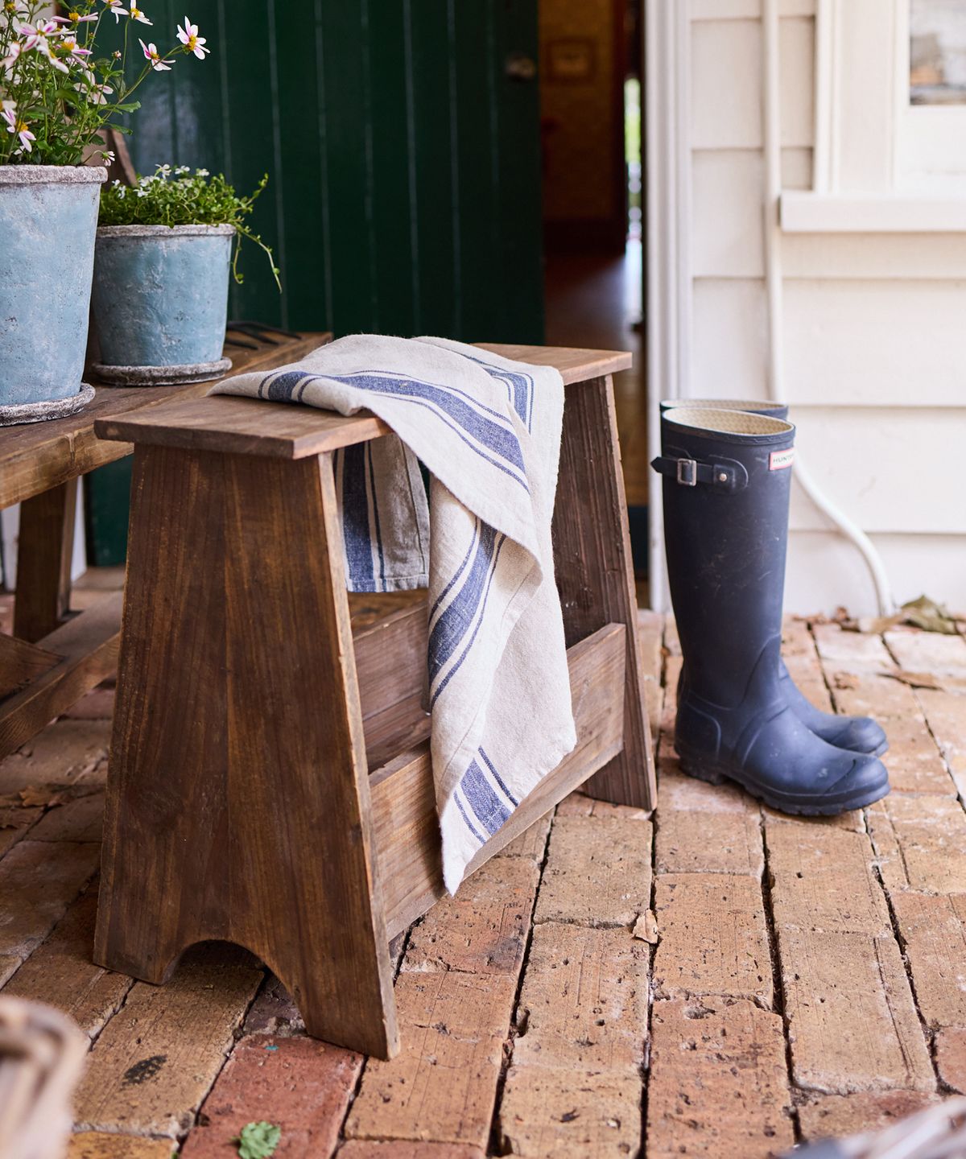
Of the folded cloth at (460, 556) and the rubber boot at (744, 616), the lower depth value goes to the folded cloth.
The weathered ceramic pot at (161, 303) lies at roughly 1.80 m from the camera.
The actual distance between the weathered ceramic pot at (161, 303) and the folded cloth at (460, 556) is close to 0.41 m.
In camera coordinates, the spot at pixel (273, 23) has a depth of 2.64 m.
